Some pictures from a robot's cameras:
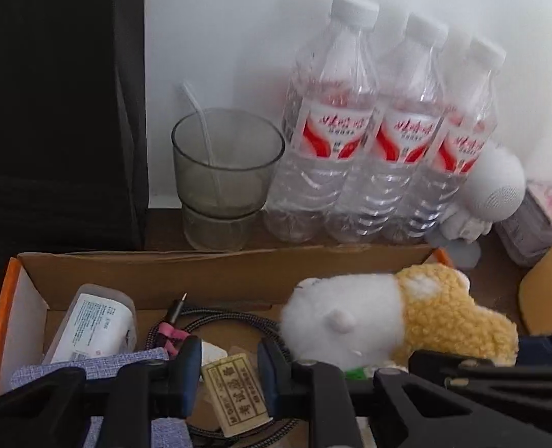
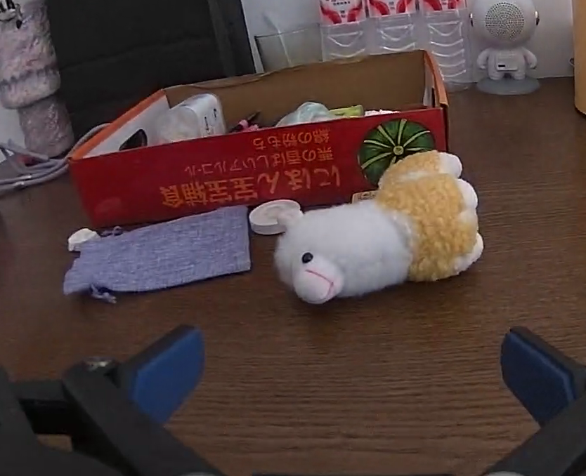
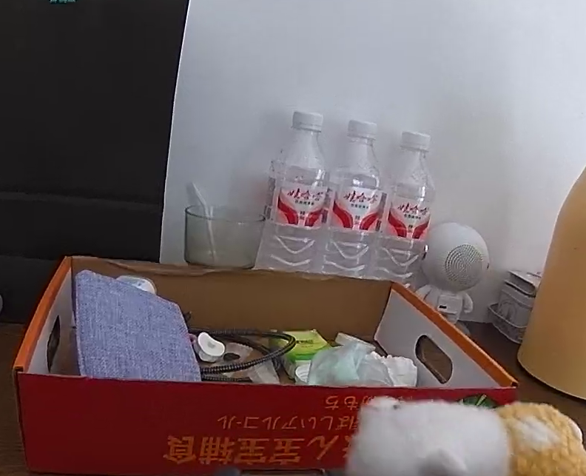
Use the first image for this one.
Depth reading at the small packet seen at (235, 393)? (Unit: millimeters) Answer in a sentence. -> The small packet seen at (235, 393) has a depth from the camera of 137 mm.
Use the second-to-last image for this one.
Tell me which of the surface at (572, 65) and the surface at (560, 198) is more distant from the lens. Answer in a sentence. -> Of the surface at (572, 65) and the surface at (560, 198), the camera is farther from the surface at (572, 65).
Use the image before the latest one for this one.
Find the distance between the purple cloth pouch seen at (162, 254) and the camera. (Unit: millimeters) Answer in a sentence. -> The z-distance from the camera to the purple cloth pouch seen at (162, 254) is 385 mm.
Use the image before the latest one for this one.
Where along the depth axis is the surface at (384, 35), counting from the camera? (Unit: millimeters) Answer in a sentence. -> Seen from the camera, the surface at (384, 35) lies at a depth of 608 mm.
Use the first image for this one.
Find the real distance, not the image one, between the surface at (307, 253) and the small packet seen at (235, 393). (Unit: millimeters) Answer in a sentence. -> A string stretched from the surface at (307, 253) to the small packet seen at (235, 393) would measure 148 mm.
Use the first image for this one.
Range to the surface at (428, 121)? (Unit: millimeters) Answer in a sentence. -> From the lens, the surface at (428, 121) is about 285 mm away.
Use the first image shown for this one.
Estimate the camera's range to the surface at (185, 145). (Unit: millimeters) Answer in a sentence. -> The surface at (185, 145) has a depth from the camera of 295 mm.
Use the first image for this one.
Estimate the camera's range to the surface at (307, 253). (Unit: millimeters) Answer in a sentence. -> In camera coordinates, the surface at (307, 253) has a depth of 273 mm.
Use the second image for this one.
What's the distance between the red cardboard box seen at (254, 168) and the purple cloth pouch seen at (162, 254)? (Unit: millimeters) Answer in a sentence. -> The Euclidean distance from the red cardboard box seen at (254, 168) to the purple cloth pouch seen at (162, 254) measures 99 mm.
